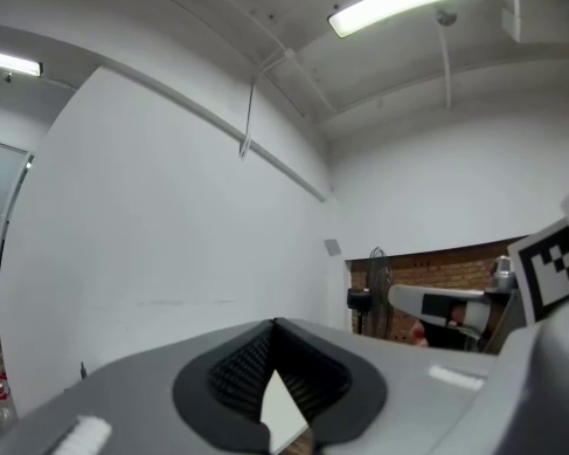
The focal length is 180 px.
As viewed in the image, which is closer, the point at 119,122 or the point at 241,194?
the point at 119,122

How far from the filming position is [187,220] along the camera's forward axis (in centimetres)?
79.5

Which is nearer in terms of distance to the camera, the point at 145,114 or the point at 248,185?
the point at 145,114

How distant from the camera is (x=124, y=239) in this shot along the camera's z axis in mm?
543

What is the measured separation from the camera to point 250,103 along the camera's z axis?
1332 millimetres

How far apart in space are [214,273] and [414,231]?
189.7cm

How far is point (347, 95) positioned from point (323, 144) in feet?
2.56

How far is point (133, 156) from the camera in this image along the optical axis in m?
0.62

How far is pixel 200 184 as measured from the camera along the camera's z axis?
89.6cm

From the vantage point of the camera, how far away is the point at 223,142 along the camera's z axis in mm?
1096

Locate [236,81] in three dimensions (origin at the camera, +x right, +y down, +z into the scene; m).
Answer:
(-0.384, -1.282, 1.257)

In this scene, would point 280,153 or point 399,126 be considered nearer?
point 280,153

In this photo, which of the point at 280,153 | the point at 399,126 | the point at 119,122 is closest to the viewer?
the point at 119,122

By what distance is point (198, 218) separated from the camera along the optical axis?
2.775 feet

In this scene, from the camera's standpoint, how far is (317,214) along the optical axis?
202.8cm

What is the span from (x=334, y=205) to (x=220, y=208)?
1.68 meters

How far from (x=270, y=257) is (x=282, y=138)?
1141 millimetres

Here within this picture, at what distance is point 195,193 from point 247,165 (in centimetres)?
50.6

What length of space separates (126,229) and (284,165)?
1.32 meters

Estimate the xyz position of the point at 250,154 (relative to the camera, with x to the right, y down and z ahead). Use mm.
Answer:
(-254, -565, 1297)

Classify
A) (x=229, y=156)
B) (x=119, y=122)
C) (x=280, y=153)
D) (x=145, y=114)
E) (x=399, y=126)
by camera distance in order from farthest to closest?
1. (x=399, y=126)
2. (x=280, y=153)
3. (x=229, y=156)
4. (x=145, y=114)
5. (x=119, y=122)

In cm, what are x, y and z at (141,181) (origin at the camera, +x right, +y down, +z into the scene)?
(-63.9, -21.7, 64.1)

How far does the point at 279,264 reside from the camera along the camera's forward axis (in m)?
1.30
